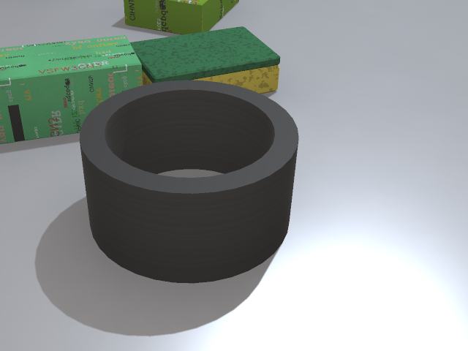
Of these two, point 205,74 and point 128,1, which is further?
point 128,1

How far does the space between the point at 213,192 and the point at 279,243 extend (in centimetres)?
6.0

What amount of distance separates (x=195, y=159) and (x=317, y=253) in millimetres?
88

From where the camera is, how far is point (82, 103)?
0.35 meters

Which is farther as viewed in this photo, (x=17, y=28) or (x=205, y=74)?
(x=17, y=28)

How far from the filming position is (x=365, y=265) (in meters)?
0.28

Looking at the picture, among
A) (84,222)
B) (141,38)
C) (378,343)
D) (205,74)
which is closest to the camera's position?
(378,343)

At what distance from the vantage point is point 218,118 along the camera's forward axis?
12.56 inches

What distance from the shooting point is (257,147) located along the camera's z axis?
311 millimetres

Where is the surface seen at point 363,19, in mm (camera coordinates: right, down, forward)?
(110, -133, 533)

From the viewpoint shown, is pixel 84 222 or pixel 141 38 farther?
pixel 141 38

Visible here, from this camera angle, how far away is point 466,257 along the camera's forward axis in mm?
289

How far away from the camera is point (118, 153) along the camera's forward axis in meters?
0.30

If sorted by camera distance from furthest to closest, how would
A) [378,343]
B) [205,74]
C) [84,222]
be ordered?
[205,74] → [84,222] → [378,343]

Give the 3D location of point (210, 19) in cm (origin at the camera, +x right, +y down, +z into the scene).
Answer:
(-1.9, -12.3, 49.5)

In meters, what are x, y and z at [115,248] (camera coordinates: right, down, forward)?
(-0.052, 0.032, 0.272)

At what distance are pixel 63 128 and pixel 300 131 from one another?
0.14m

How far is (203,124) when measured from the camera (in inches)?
12.73

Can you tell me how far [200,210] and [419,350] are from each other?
10.1 centimetres

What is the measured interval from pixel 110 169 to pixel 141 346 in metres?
0.07

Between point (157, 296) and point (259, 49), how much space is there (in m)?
0.21

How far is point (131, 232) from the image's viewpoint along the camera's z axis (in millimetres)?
259

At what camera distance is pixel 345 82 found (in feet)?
1.42
